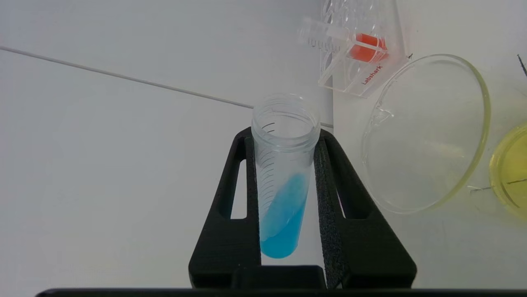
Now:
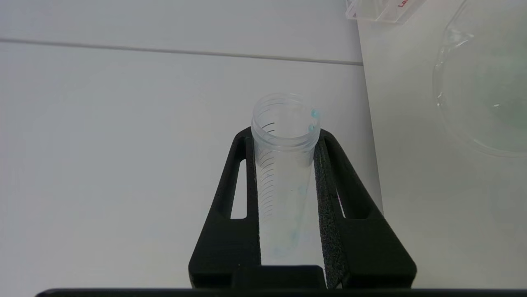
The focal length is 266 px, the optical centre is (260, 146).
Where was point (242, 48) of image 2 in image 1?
[227, 95]
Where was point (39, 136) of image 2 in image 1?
[12, 141]
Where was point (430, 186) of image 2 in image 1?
hidden
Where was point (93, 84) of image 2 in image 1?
[81, 102]
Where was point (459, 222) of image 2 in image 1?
hidden
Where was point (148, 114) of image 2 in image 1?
[126, 138]
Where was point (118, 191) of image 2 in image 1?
[77, 207]
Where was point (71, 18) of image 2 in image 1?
[76, 42]
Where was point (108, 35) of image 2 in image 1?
[106, 62]
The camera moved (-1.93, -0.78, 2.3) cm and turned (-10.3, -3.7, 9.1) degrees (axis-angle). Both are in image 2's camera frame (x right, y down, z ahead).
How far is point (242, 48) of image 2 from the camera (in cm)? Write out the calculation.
In image 1: (227, 95)
Lens distortion: small
Without the rotation = (227, 95) rotated by (10.3, 3.7, -9.1) degrees = (231, 49)
Disparity in x = 231 - 242 = -11 px
Pixels from centre = 231 - 260 = -29 px
Depth = (focal length · move right - pixels from centre · move ahead) / disparity = (266 · (-1.93) - (-29) · 2.3) / (-11) = (-513.38 - (-66.7)) / (-11) = -446.68 / (-11) = 40.6 cm
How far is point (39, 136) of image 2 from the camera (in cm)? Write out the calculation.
In image 1: (12, 141)
Lens distortion: small
Without the rotation = (12, 141) rotated by (10.3, 3.7, -9.1) degrees = (39, 131)
Disparity in y = 131 - 136 = -5 px, too small to triangulate
Depth by eye ≈ 34.6 cm
